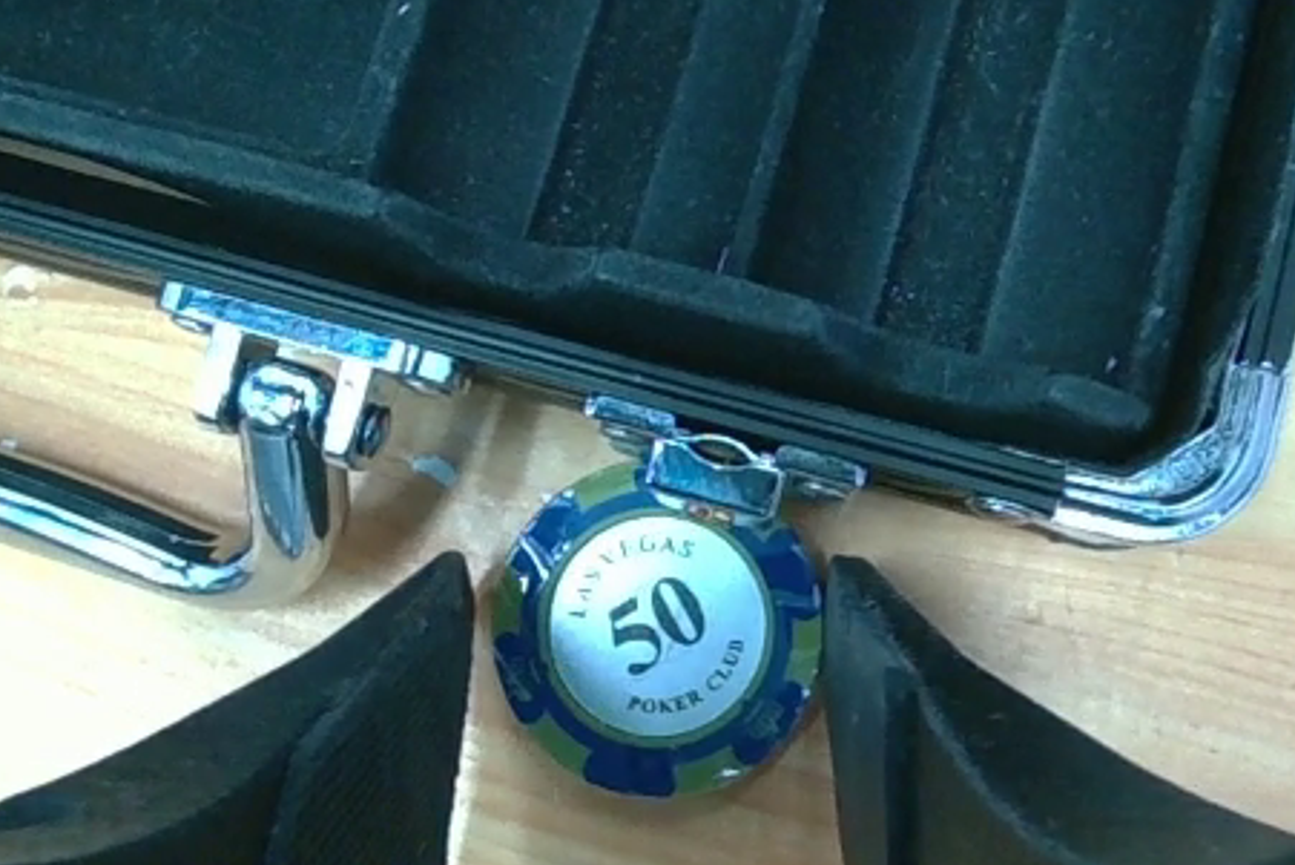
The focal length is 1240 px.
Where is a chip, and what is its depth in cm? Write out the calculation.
Position in the image: (656, 599)
Edge pixels: (501, 580), (811, 702)
Size in pixels = √((811 − 501)² + (702 − 580)²) = 333 px
Real size ≈ 3.9 cm
Depth = focal length × real size / size in pixels = 1240 × 3.9 / 333 = 14.5 cm
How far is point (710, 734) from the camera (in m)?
0.142
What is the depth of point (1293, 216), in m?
0.120
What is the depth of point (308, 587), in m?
0.158
